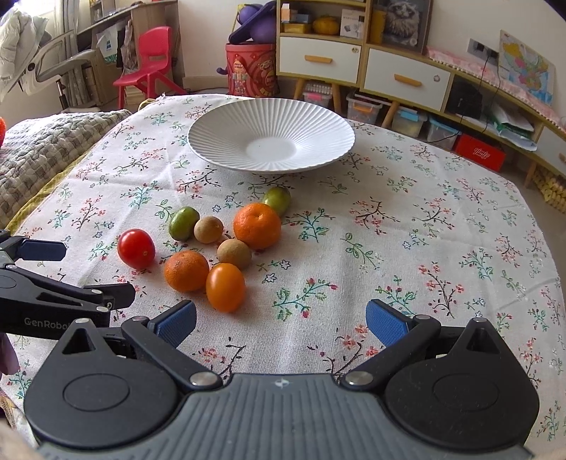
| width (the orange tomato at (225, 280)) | 2.9 centimeters |
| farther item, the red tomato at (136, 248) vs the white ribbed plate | the white ribbed plate |
